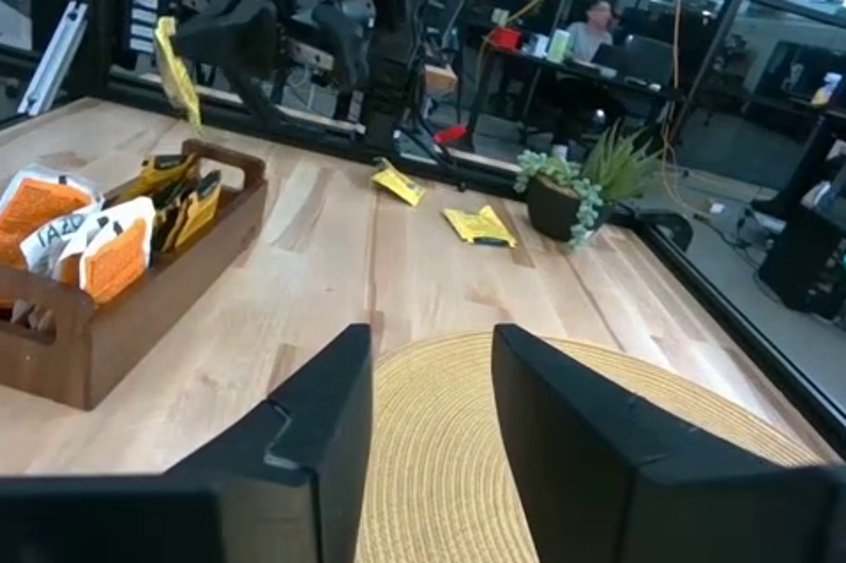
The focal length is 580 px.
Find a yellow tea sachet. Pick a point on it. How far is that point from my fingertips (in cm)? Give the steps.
Where the fingertips would meet: pixel (443, 356), depth ≈ 10.9 cm
Yellow tea sachet: pixel (389, 179), depth ≈ 66.3 cm
Ahead = object depth - fingertip depth = 66.3 - 10.9 = 55.4 cm
Right of the fingertips ≈ -0.9 cm
Down from the fingertips ≈ -11.0 cm
Straight-line distance = √(ahead² + right² + down²) = √(55.4² + (-0.9)² + (-11.0)²) = 56.5 cm
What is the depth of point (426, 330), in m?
0.421
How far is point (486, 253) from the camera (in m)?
0.577
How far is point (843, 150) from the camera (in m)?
3.419
